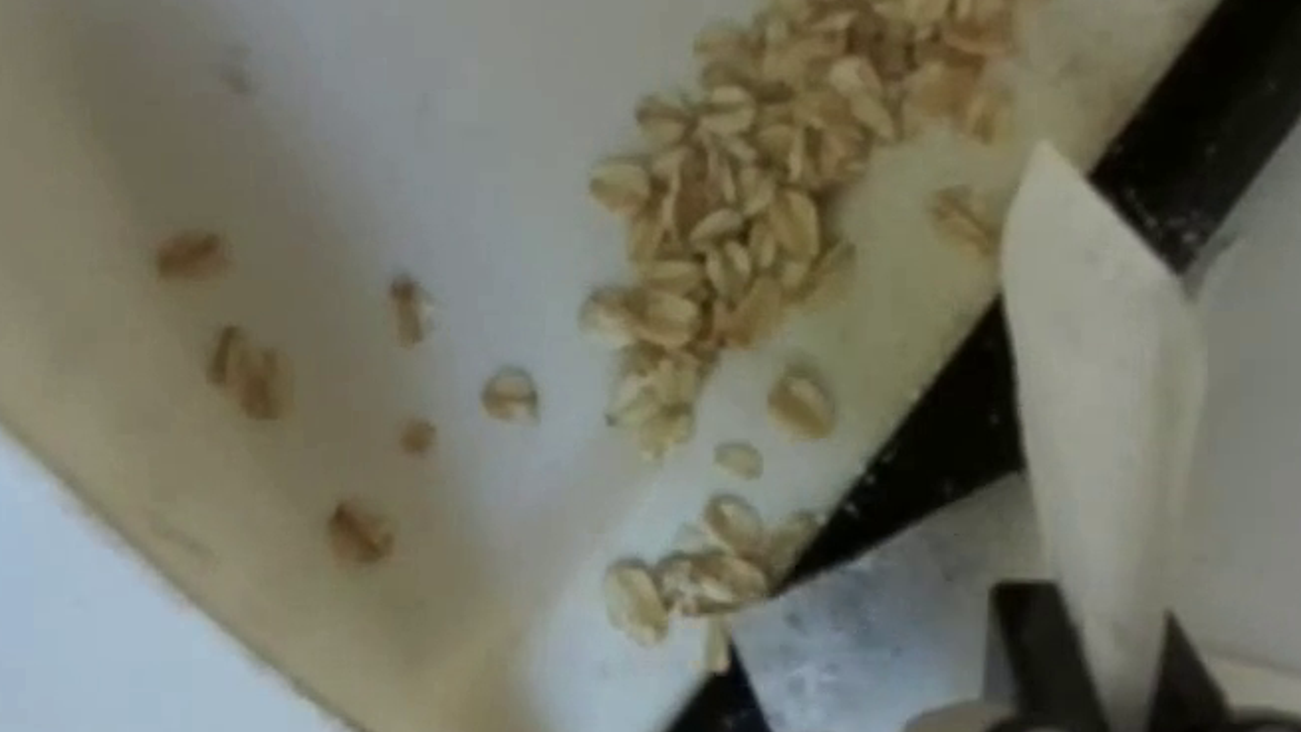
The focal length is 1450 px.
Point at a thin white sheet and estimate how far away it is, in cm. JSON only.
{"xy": [1103, 371], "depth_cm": 16.0}
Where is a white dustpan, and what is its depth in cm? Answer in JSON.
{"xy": [322, 22], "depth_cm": 19.6}
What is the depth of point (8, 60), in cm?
18.6
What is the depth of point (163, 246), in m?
0.192
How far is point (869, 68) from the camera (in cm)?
18.6
